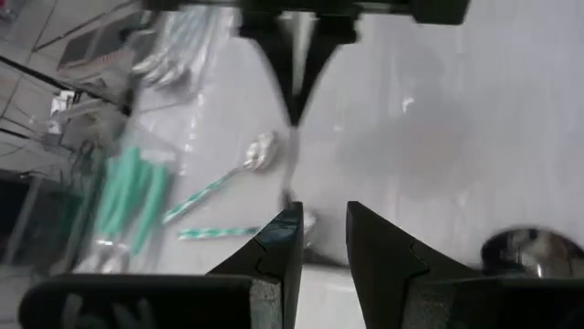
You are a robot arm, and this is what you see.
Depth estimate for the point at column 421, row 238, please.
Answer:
21.6 cm
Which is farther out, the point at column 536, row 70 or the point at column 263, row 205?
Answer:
the point at column 263, row 205
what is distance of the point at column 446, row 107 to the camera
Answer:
23.7 cm
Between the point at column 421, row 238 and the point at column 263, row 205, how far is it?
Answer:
14.8 cm
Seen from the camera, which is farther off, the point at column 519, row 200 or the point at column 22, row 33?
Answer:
the point at column 22, row 33
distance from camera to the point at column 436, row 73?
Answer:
25.1 cm
